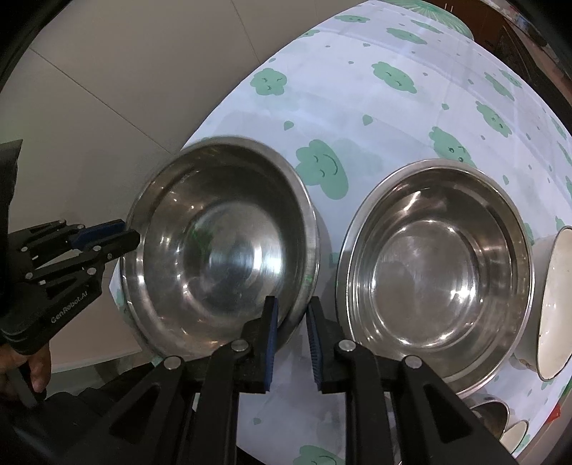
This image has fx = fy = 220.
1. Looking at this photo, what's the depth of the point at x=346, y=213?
~18.6 centimeters.
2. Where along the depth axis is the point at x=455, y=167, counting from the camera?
~11.6 centimeters.
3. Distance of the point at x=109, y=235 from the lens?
~13.4 centimeters.
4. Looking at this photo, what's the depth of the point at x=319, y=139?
~20.1 centimeters.
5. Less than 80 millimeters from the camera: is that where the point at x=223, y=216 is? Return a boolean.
False
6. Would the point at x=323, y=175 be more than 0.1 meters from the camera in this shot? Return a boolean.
True
